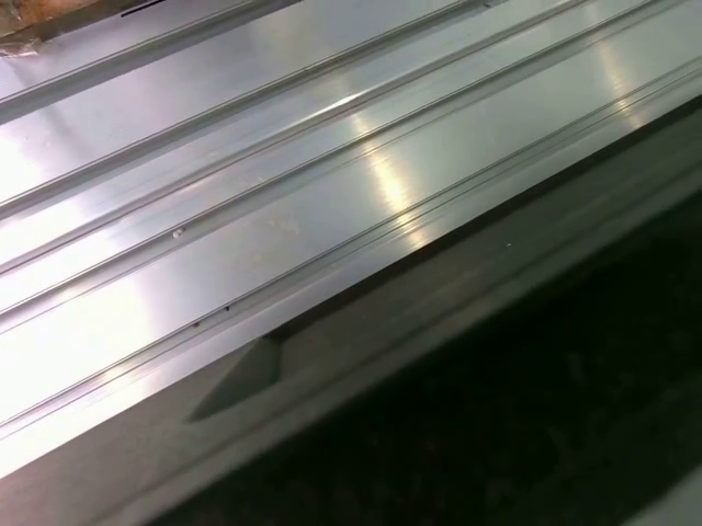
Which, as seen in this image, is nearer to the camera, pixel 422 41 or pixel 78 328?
pixel 78 328

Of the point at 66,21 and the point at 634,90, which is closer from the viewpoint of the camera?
the point at 66,21

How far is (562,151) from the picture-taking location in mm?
210

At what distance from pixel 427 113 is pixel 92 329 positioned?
17.4 cm

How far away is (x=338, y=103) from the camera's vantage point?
0.637 feet

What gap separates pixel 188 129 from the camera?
0.185 m

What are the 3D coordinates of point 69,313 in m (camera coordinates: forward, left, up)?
(0.177, 0.115, -0.019)

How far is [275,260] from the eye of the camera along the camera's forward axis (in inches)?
7.48

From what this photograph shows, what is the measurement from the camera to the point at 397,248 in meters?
0.197

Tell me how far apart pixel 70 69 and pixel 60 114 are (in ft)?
0.065

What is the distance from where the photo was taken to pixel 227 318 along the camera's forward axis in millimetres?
187

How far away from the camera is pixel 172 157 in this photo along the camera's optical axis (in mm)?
183

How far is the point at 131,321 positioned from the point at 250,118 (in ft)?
0.328

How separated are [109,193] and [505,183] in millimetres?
176

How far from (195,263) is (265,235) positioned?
0.032 meters

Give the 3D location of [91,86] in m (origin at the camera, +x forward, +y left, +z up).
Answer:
(0.181, 0.109, 0.077)

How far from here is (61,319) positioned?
0.176m

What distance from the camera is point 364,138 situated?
0.647 ft

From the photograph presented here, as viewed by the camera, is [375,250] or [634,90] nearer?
[375,250]

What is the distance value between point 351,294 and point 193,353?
0.072 metres

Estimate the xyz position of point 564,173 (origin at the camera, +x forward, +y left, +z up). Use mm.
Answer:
(210, -104, 46)
